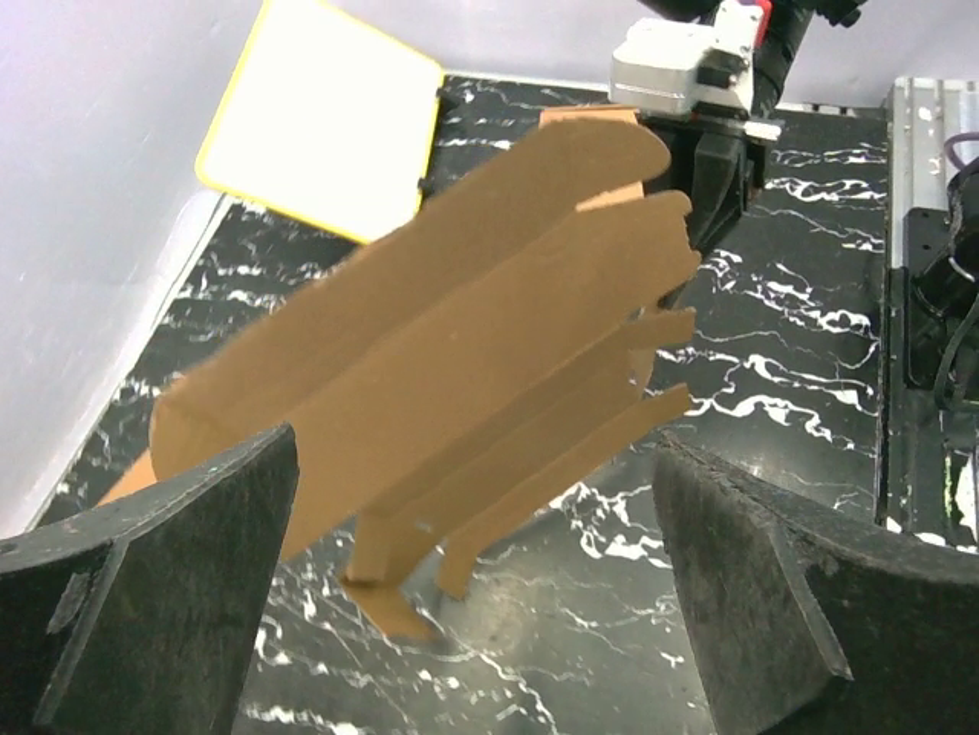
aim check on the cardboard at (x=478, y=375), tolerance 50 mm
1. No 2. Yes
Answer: 1. No
